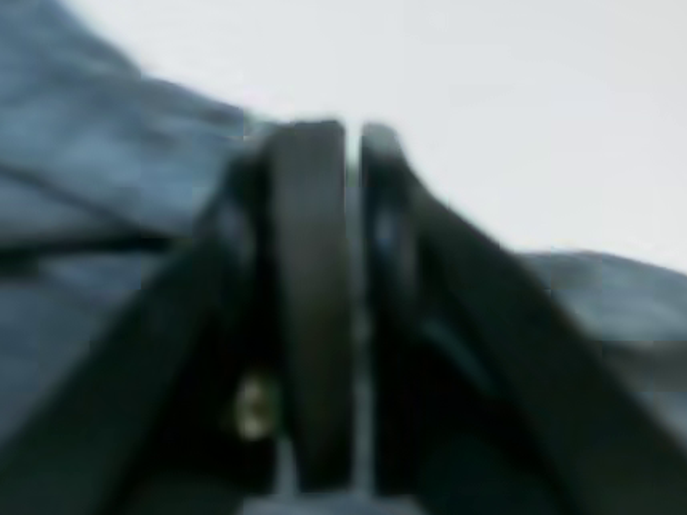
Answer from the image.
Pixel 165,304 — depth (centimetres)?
8.6 centimetres
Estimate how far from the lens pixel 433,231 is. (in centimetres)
9.4 centimetres
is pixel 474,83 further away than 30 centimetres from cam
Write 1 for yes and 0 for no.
0
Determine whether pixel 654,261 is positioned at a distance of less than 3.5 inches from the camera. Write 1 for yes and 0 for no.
0
